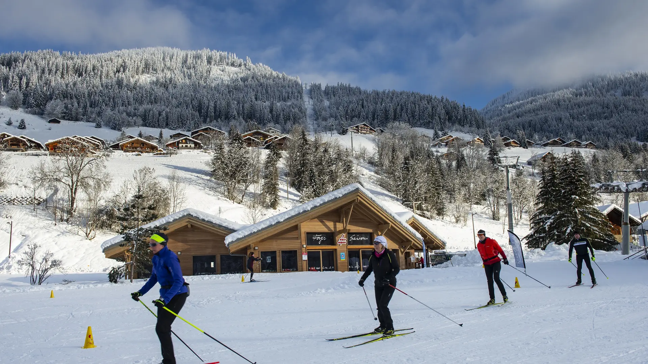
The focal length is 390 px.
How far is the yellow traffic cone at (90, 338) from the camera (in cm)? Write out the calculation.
Edges: (88, 326), (94, 347)
Physical span ≈ 35.6 cm
Span in the image = √((94 - 88)² + (347 - 326)²) = 22 px
Distance = focal length · physical span / span in the image = 390 · 35.6 / 22 = 631.1 cm
